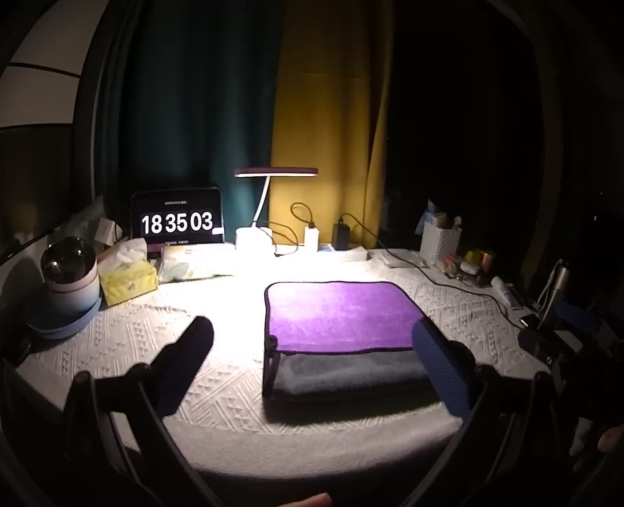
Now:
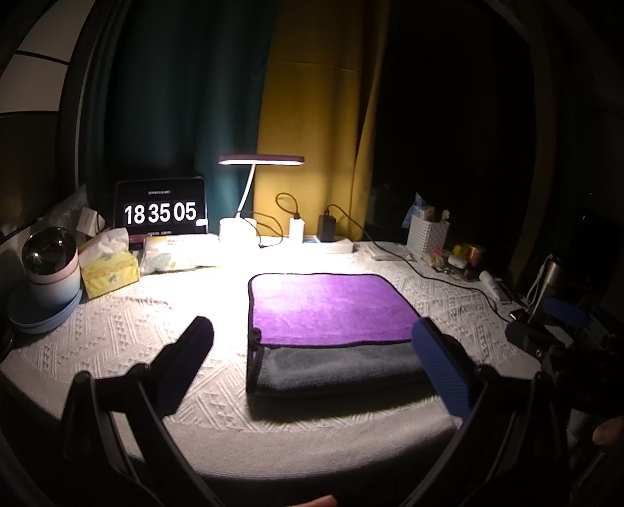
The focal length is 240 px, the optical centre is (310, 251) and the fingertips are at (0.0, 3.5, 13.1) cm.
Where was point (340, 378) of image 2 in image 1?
[352, 384]
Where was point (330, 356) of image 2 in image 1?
[342, 363]
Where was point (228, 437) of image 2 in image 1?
[244, 439]
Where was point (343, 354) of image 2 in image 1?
[355, 360]
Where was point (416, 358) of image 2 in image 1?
[421, 362]
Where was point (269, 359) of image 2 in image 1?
[284, 365]
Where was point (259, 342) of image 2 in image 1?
[275, 349]
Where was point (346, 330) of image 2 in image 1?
[359, 337]
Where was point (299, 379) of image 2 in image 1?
[312, 384]
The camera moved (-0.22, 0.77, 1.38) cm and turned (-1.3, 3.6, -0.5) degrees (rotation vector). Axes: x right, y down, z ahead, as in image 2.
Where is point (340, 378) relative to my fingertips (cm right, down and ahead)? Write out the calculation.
Same point in image 1: (352, 384)
Lens distortion: too large to triangulate
Estimated depth ≈ 24.3 cm
Right of the camera ≈ 3.4 cm
Down from the camera ≈ 14.4 cm
Offset = (right, down, depth) − fingertips = (3.4, 14.4, 24.3) − (0.0, 3.5, 13.1) = (3.4, 10.9, 11.2) cm
Between the fingers? no
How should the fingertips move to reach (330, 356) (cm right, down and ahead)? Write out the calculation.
Same point in image 1: (342, 363)
Lens distortion: small
Corrected for the turn = (342, 363) rotated by (1.3, -3.6, 0.5) degrees = (326, 356)
Disparity in x = 326 − 330 = -4 px, too small to triangulate
Estimated depth ≈ 29.2 cm
Right of the camera ≈ 2.6 cm
Down from the camera ≈ 13.7 cm
Offset = (right, down, depth) − fingertips = (2.6, 13.7, 29.2) − (0.0, 3.5, 13.1) = (2.6, 10.2, 16.1) cm
Between the fingers? no
